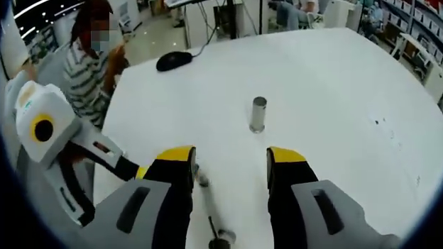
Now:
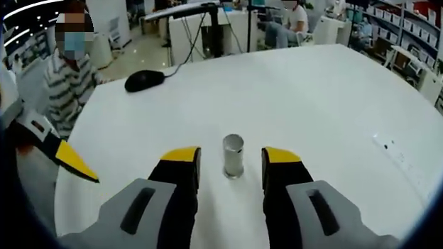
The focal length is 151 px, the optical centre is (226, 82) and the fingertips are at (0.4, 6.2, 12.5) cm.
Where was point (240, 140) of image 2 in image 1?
[264, 100]
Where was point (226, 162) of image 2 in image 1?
[252, 119]
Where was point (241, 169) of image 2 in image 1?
[263, 126]
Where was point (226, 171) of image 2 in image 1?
[251, 126]
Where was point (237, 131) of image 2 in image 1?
[261, 95]
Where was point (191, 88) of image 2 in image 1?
[217, 66]
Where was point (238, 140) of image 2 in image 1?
[262, 100]
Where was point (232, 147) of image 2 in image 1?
[258, 104]
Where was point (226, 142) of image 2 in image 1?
[253, 102]
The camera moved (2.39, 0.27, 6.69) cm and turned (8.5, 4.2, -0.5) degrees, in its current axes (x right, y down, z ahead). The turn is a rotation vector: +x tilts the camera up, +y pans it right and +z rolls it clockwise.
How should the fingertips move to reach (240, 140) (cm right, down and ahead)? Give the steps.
Same point in image 1: (264, 100)
Lens distortion: too large to triangulate
Depth ≈ 13.2 cm
Right of the camera ≈ 1.3 cm
Down from the camera ≈ 5.3 cm
Offset = (right, down, depth) - fingertips = (1.3, 5.3, 13.2) - (0.4, 6.2, 12.5) = (0.9, -0.9, 0.7) cm
Would the fingertips close on that exact spot? maybe
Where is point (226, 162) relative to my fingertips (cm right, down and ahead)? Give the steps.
Same point in image 1: (252, 119)
Lens distortion: too large to triangulate
Depth ≈ 14.1 cm
Right of the camera ≈ 0.0 cm
Down from the camera ≈ 8.4 cm
Offset = (right, down, depth) - fingertips = (0.0, 8.4, 14.1) - (0.4, 6.2, 12.5) = (-0.4, 2.2, 1.6) cm
Would the fingertips close on that exact spot? no
